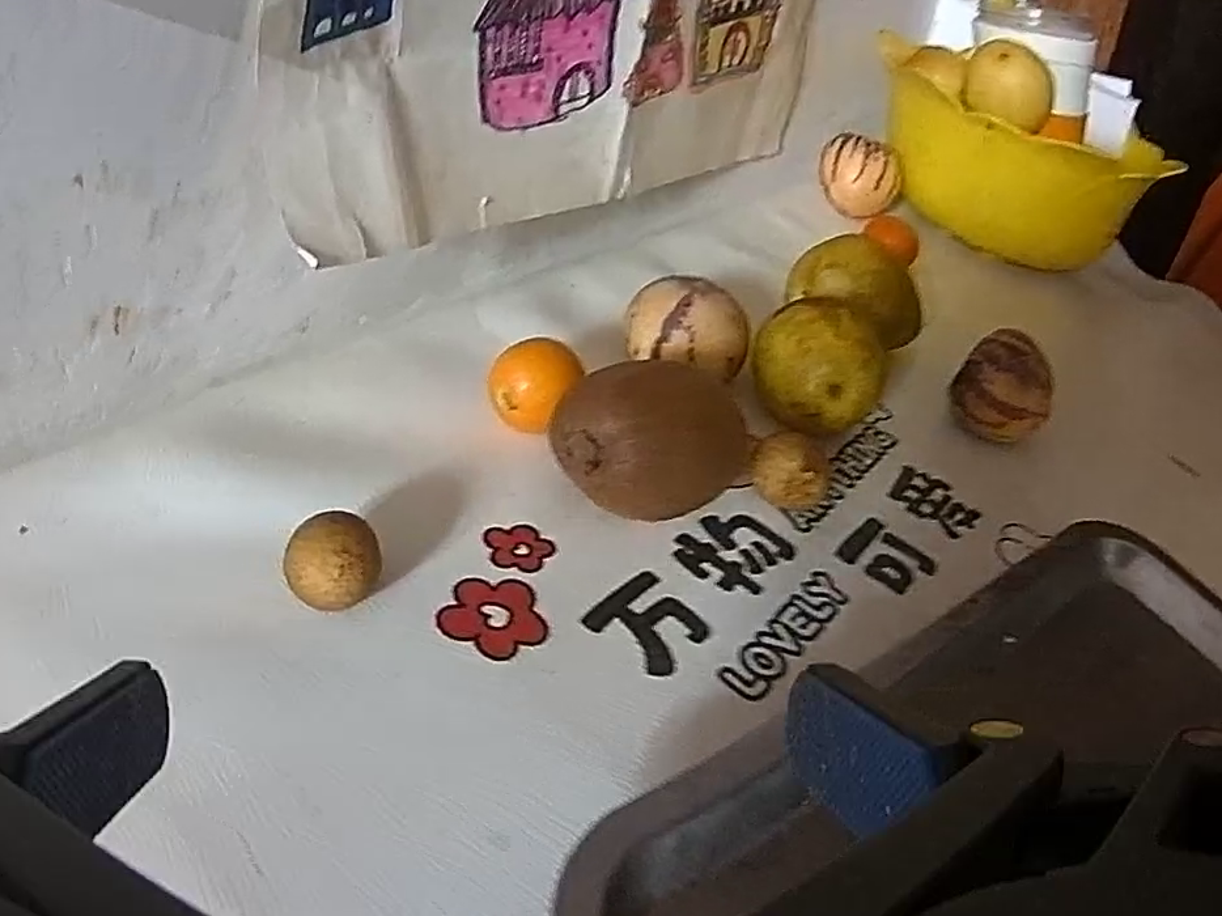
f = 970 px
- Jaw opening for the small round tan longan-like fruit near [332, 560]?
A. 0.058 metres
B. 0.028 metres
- B
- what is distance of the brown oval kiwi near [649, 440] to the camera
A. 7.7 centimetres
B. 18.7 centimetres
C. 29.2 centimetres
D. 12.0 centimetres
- C
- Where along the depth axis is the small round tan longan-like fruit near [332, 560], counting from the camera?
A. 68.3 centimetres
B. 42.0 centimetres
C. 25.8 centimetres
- C
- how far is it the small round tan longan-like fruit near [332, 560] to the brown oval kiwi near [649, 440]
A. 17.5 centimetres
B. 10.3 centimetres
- B
